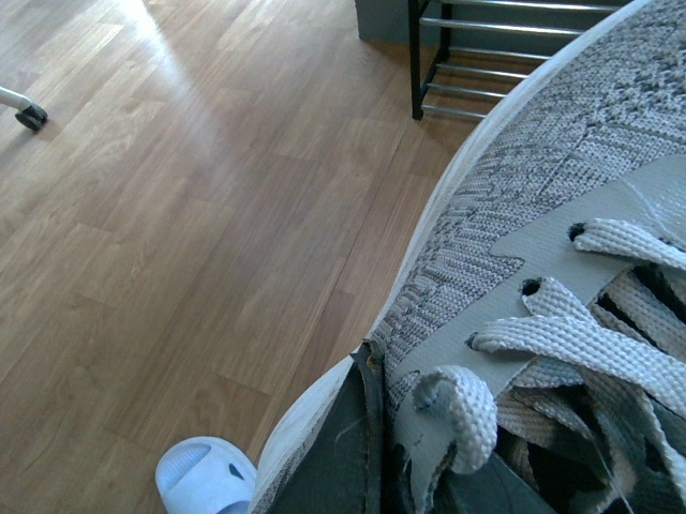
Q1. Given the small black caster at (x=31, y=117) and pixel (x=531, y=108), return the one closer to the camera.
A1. pixel (x=531, y=108)

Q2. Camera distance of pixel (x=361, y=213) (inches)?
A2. 28.2 inches

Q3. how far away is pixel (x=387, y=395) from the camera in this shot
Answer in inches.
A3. 3.0 inches

